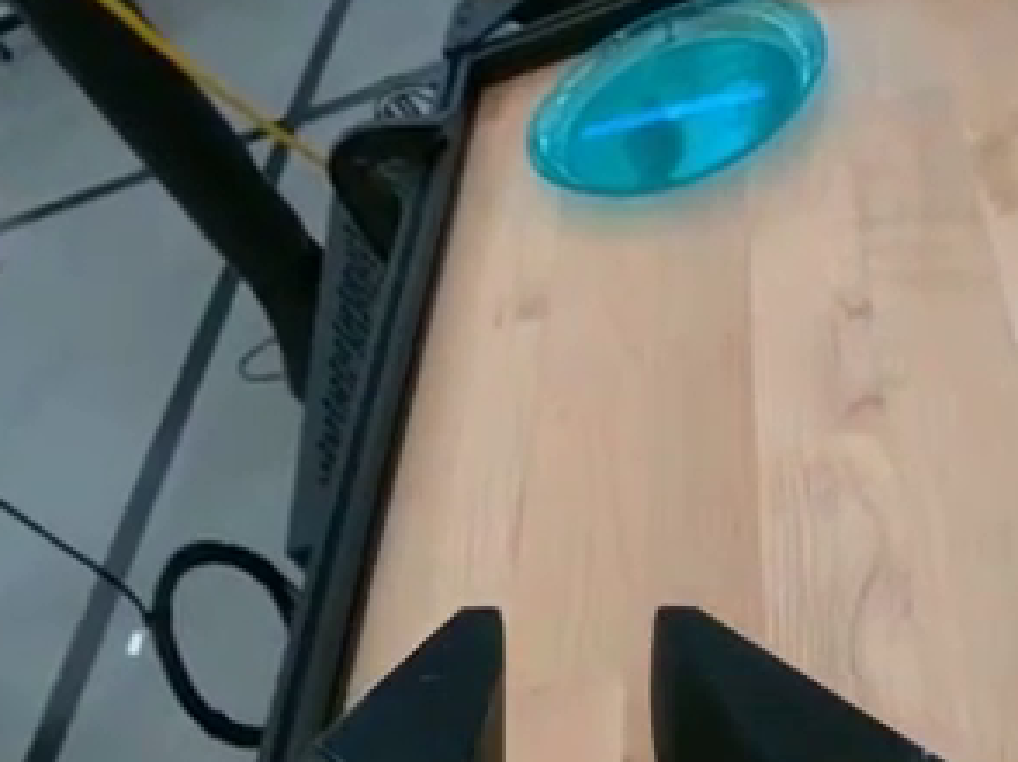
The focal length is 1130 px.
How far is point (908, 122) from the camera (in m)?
0.498
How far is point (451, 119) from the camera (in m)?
0.656
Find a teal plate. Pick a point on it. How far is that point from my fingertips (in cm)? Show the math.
Where the fingertips would meet: at (587, 675), depth ≈ 11.0 cm
Teal plate: at (676, 98), depth ≈ 58.4 cm
Forward = object depth - fingertip depth = 58.4 - 11.0 = 47.4 cm
Right of the fingertips ≈ 9.1 cm
Down from the fingertips ≈ -21.7 cm
Straight-line distance = √(forward² + right² + down²) = √(47.4² + 9.1² + (-21.7)²) = 52.9 cm
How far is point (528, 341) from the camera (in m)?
0.522
